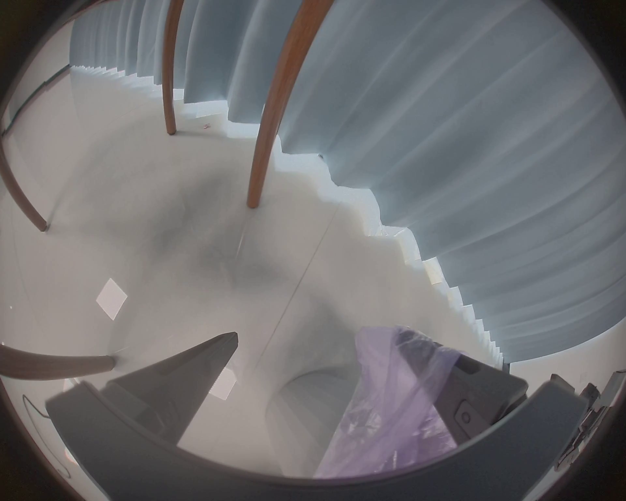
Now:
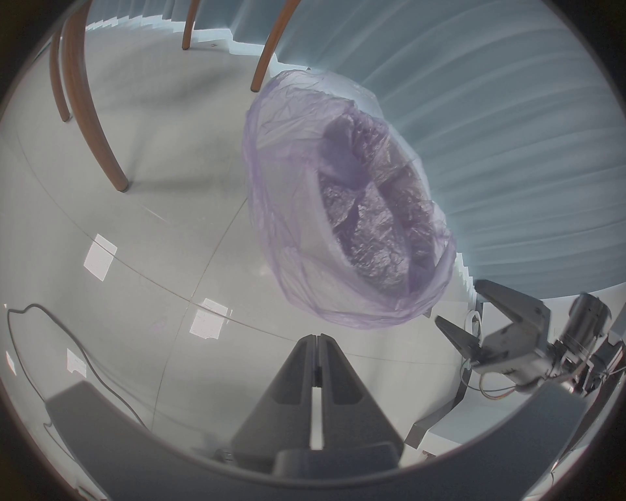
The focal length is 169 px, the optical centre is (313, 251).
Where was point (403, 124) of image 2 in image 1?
[434, 221]
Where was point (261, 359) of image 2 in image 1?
out of view
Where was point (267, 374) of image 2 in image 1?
out of view
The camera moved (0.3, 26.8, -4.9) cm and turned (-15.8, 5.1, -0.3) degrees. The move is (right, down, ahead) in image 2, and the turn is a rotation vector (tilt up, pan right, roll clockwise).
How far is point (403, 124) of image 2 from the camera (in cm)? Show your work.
Match in image 1: (434, 221)
Lens distortion: too large to triangulate
Depth by eye ≈ 51.2 cm
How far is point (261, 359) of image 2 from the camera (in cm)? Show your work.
Match in image 1: out of view, so can't triangulate
Depth by eye ≈ 29.5 cm
